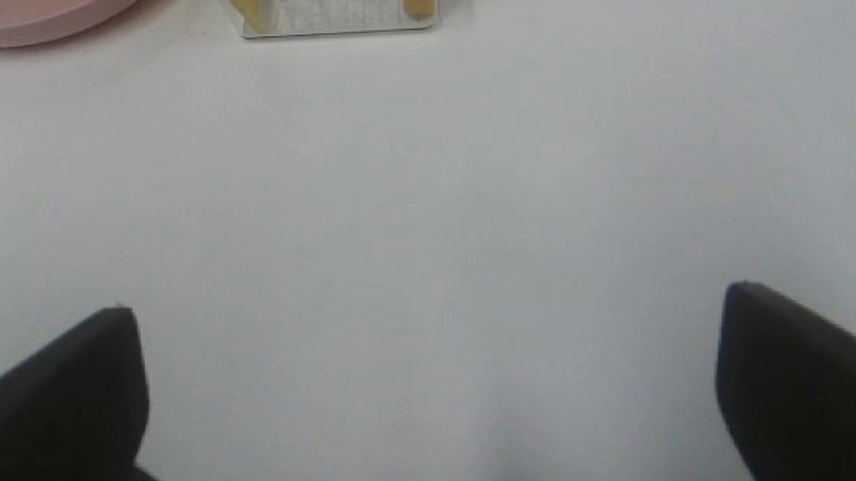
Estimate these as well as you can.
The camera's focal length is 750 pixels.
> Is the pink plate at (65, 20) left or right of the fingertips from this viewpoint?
left
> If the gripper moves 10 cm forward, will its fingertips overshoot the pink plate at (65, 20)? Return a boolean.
false
